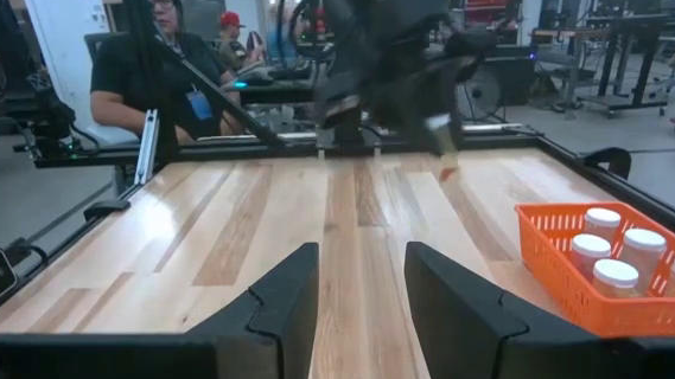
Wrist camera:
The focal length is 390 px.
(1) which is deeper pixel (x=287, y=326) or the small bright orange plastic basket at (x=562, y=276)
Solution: small bright orange plastic basket at (x=562, y=276)
